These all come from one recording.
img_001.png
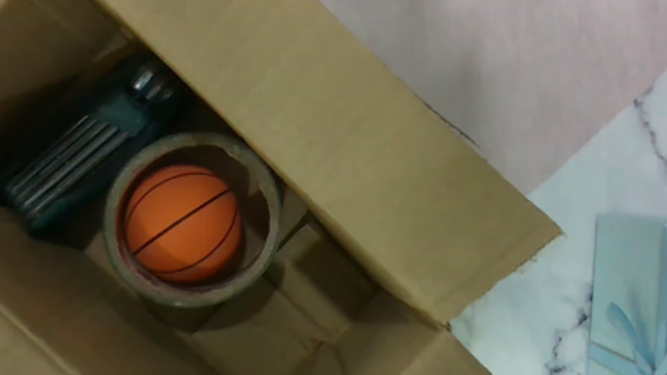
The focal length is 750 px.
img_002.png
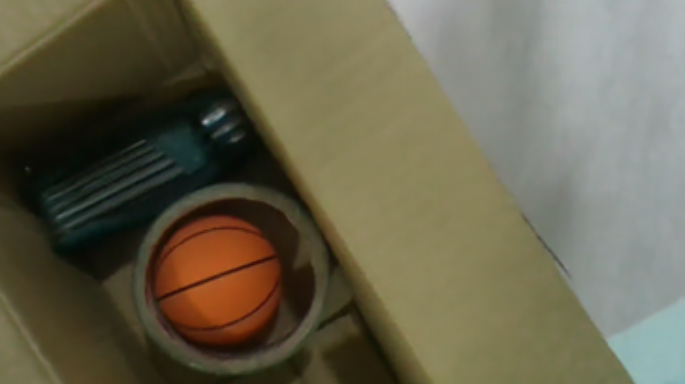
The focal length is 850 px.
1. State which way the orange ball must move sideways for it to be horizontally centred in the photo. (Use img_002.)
right
